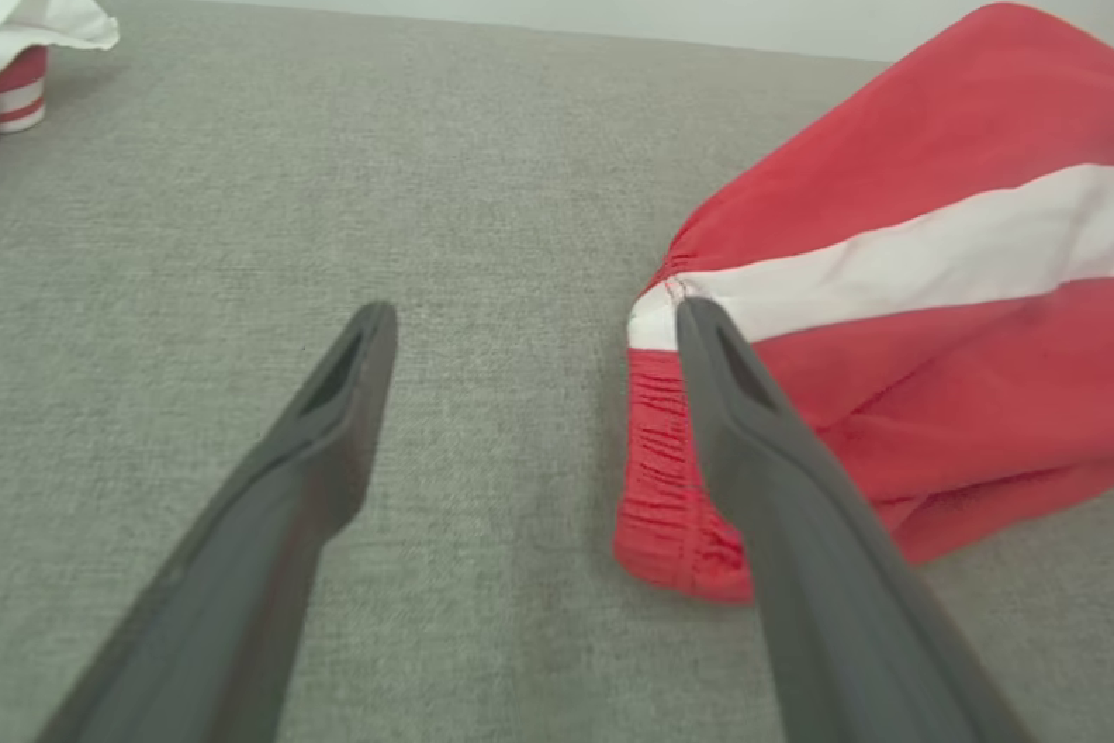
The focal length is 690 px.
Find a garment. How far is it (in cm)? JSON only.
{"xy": [989, 262], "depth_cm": 18.4}
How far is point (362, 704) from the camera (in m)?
0.139
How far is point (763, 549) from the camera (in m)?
0.078
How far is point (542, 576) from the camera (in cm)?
16.1
